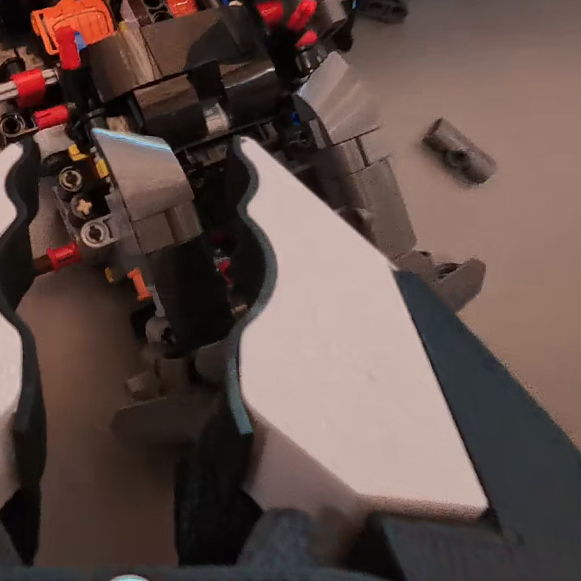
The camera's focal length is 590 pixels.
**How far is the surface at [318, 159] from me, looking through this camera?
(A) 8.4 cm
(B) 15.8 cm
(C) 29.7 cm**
B

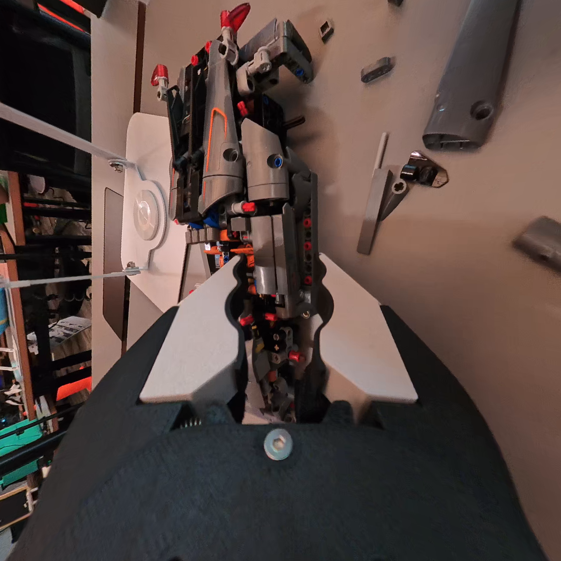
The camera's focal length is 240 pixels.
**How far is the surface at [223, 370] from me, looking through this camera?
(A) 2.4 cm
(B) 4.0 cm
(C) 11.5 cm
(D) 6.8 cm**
D

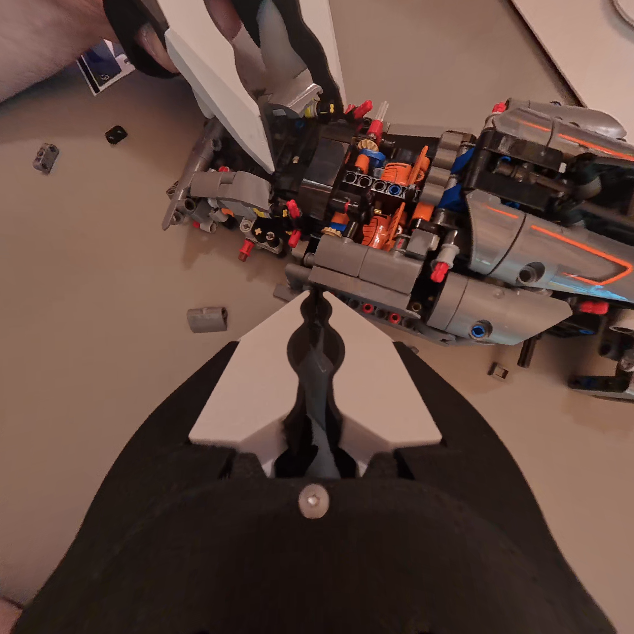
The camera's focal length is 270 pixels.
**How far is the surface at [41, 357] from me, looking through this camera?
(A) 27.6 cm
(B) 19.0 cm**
B

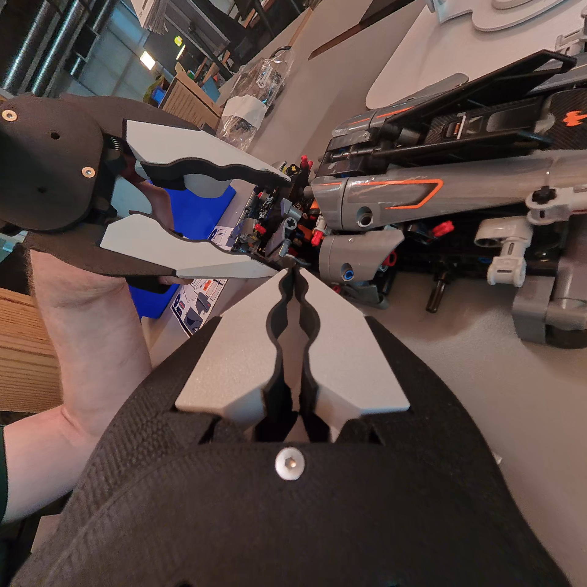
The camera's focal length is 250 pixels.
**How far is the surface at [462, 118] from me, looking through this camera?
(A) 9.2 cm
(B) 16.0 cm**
A

